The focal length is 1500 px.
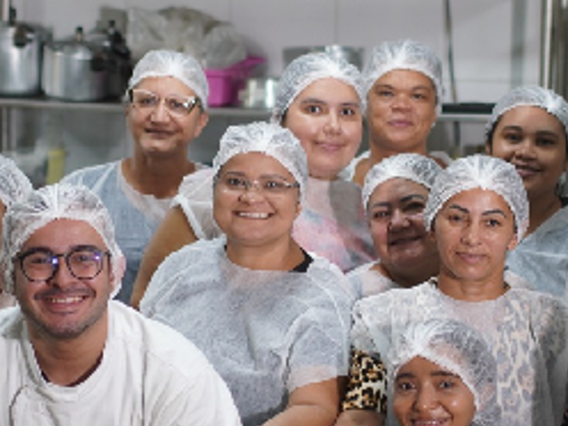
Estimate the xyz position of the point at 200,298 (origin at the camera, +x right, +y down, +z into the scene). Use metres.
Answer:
(-0.19, 0.20, 3.51)

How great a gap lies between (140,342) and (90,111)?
11.9ft

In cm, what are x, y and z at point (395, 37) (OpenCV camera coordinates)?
(46, -73, 626)

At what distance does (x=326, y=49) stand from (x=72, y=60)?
3.44 ft

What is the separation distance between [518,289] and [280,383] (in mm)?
579

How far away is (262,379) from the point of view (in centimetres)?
337

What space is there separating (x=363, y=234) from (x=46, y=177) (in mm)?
2633

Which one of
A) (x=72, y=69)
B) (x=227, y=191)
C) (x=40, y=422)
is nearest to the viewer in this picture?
(x=40, y=422)

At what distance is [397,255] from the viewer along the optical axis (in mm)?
3762

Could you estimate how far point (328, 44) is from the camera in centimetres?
631

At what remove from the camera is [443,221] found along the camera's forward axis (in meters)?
3.36

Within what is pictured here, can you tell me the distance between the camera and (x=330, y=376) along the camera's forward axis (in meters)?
3.33

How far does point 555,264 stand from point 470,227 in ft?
2.50

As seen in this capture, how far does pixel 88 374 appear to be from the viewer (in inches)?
115

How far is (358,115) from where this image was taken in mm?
4307

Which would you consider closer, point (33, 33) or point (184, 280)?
point (184, 280)

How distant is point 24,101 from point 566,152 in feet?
9.06

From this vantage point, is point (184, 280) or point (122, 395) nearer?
point (122, 395)

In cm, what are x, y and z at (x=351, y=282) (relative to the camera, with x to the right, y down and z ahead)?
(17, 17, 373)

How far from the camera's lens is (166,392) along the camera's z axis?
2916 millimetres

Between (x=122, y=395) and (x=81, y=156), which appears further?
(x=81, y=156)

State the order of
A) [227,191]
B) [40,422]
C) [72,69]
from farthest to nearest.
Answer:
1. [72,69]
2. [227,191]
3. [40,422]

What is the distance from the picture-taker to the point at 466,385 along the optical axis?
3.07 meters
